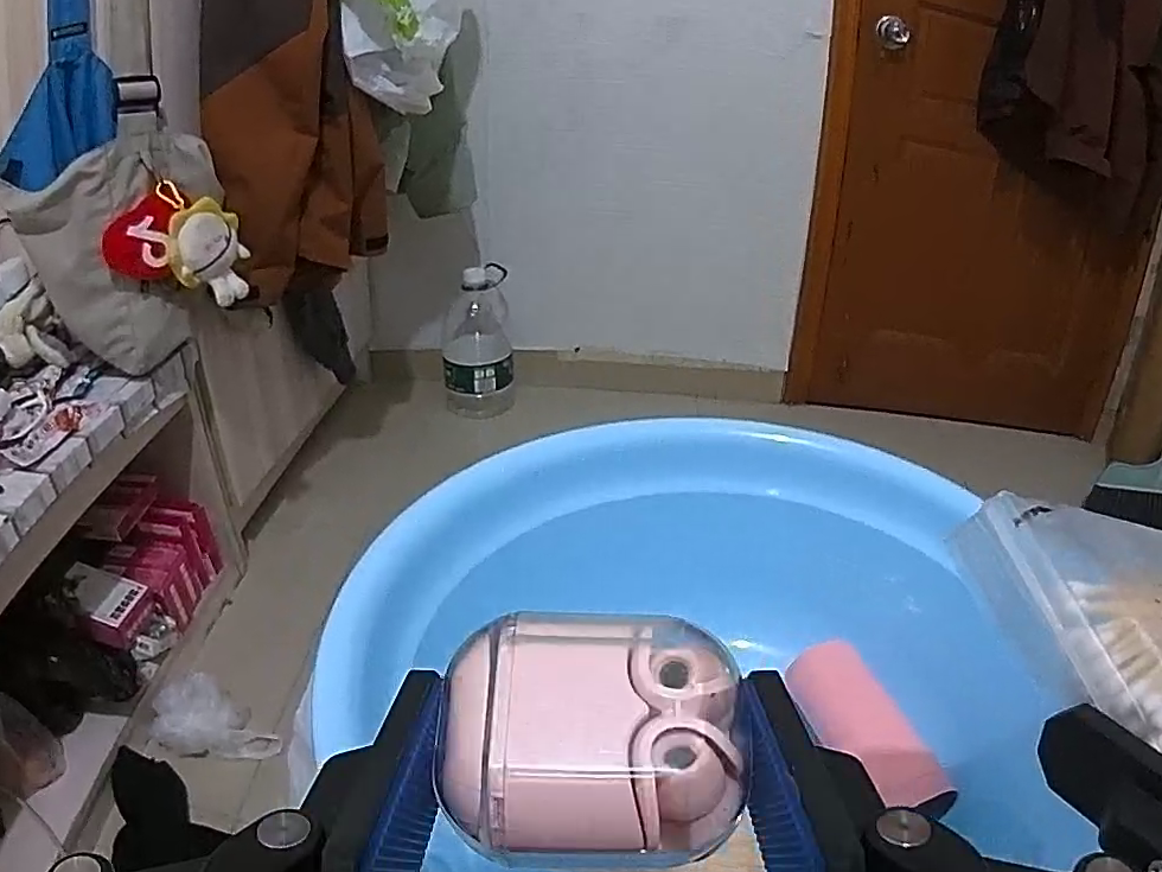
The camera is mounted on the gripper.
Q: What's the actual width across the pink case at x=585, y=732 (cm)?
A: 4.3 cm.
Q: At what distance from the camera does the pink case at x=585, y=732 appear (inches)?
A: 3.8 in.
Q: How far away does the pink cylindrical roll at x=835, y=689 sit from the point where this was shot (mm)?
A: 270 mm.
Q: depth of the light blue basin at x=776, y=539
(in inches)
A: 11.9 in.
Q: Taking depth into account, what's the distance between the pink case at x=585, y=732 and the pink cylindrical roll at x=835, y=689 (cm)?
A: 20.2 cm.
